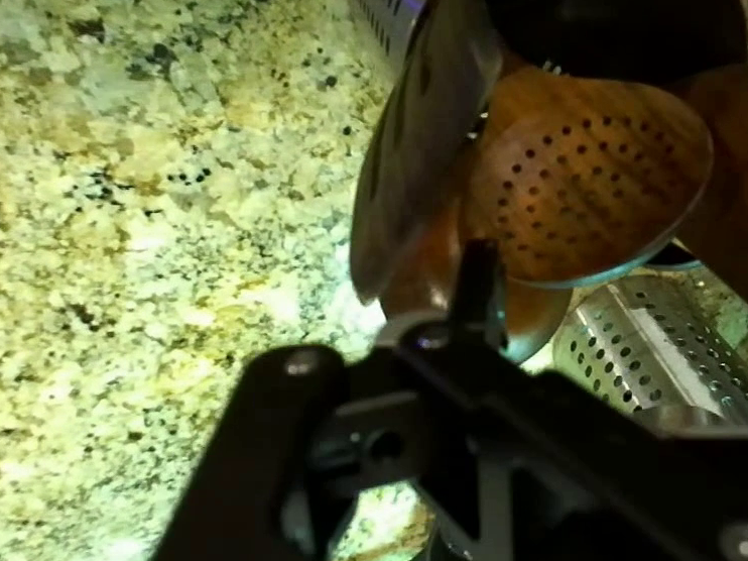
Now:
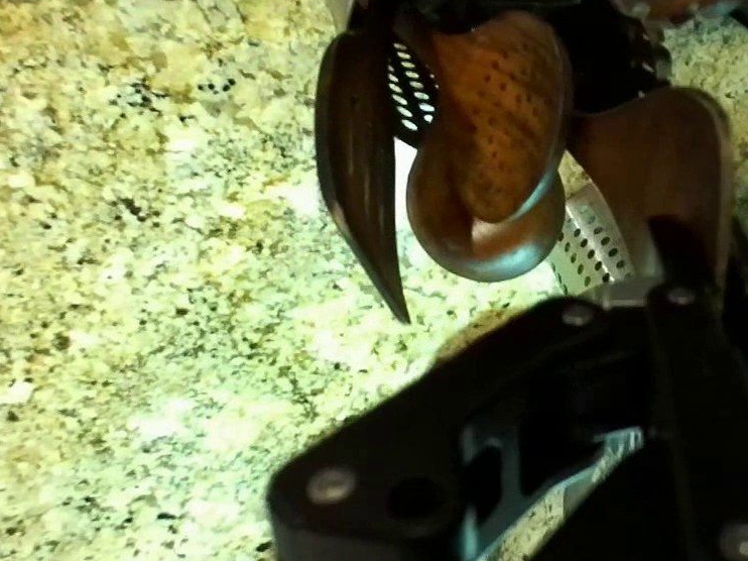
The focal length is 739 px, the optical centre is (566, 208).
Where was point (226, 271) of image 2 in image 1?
[189, 388]
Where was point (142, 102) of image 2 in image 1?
[102, 194]
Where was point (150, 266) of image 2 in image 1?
[101, 383]
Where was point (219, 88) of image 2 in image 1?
[191, 178]
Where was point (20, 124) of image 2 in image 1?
out of view
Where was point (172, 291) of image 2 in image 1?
[126, 411]
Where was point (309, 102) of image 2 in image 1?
[294, 194]
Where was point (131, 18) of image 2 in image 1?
[95, 100]
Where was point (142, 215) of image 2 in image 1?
[95, 324]
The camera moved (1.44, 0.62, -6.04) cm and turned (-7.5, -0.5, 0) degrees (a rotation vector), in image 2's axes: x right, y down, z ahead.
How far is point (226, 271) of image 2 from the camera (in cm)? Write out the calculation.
Match in image 1: (189, 388)
Lens distortion: small
With the camera's turn undone = (189, 388) rotated by (7.5, 0.5, 0) degrees = (206, 288)
Parallax in x = 206 - 226 = -20 px
Pixels from centre = 206 - 566 = -360 px
Depth = (focal length * move right - pixels from centre * move ahead) / parallax = (739 * 1.44 - (-360) * (-6.04)) / (-20) = (1064.16 - 2174.4) / (-20) = -1110.24 / (-20) = 55.5 cm
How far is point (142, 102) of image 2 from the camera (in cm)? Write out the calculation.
Match in image 1: (102, 194)
Lens distortion: small
With the camera's turn undone = (102, 194) rotated by (7.5, 0.5, 0) degrees = (106, 97)
Parallax in x = 106 - 142 = -36 px
Pixels from centre = 106 - 566 = -460 px
Depth = (focal length * move right - pixels from centre * move ahead) / parallax = (739 * 1.44 - (-460) * (-6.04)) / (-36) = (1064.16 - 2778.4) / (-36) = -1714.24 / (-36) = 47.6 cm
